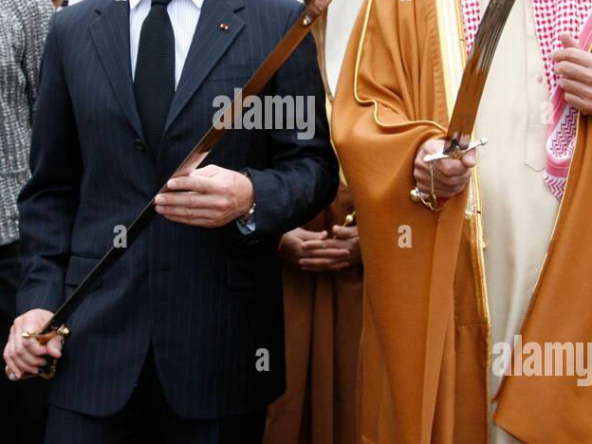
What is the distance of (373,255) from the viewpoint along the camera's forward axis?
2.90 meters

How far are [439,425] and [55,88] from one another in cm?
128

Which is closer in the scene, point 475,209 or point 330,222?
point 475,209

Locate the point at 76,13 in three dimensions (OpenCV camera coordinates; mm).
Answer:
(-568, -538, 2889)

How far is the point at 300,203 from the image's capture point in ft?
8.80

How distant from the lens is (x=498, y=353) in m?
2.94

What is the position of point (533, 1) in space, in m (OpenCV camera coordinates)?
(0.65, -0.61, 3.10)

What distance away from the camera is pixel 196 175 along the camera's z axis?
250 centimetres

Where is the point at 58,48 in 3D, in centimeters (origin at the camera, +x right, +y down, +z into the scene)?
(-61, -45, 288)

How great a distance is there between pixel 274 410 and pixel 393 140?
1217 millimetres

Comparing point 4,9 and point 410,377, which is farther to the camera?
point 4,9

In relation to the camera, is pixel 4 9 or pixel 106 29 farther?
pixel 4 9

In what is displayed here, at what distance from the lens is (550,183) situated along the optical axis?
9.73 ft

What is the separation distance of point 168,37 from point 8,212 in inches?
37.0

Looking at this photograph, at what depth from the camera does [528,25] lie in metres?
3.10

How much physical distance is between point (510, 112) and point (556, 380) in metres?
0.71

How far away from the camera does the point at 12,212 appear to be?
11.2 ft

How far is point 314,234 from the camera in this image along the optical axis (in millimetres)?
3466

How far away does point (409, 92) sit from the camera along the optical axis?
9.80ft

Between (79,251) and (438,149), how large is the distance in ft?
2.98

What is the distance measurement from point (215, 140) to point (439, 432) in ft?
3.00
